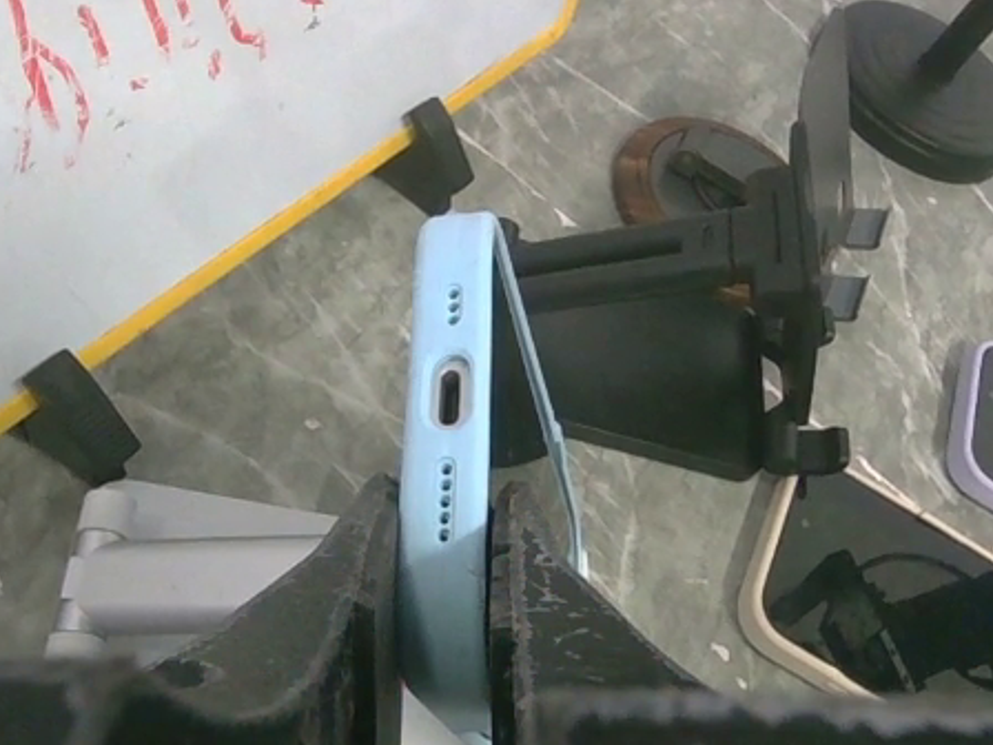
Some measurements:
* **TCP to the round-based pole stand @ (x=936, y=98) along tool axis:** 32.0 centimeters.
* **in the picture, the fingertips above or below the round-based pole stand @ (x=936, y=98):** Below.
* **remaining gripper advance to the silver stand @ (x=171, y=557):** 2.7 centimeters.
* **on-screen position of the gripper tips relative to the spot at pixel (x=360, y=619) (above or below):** Above.
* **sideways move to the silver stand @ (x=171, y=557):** Left by 6.9 centimeters.
